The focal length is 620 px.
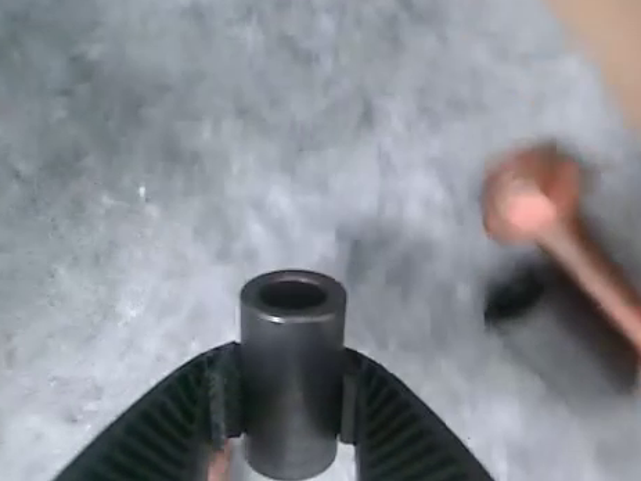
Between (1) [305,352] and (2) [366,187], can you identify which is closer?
(1) [305,352]

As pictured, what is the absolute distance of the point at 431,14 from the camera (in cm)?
11.4

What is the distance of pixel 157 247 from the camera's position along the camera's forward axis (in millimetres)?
138

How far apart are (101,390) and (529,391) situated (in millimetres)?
106

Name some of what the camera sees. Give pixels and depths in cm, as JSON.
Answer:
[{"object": "copper bolt", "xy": [590, 269], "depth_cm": 12.5}, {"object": "dark sleeve", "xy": [292, 331], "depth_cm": 10.7}]

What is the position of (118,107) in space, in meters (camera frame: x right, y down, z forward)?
(-0.039, -0.026, 0.124)

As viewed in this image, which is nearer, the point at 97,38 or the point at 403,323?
the point at 97,38

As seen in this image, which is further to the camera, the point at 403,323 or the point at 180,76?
the point at 403,323

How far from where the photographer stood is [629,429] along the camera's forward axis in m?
0.157

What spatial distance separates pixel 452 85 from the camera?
0.119 metres

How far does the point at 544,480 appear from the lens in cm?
16.5

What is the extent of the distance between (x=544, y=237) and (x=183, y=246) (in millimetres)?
75

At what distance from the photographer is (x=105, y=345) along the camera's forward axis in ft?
0.493

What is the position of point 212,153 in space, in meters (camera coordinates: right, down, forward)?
(-0.022, -0.018, 0.127)

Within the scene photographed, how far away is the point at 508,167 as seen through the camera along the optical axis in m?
0.120

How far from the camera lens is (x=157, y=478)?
0.296ft

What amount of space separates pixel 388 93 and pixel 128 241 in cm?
6.4

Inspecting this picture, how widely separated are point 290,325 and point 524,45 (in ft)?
0.218
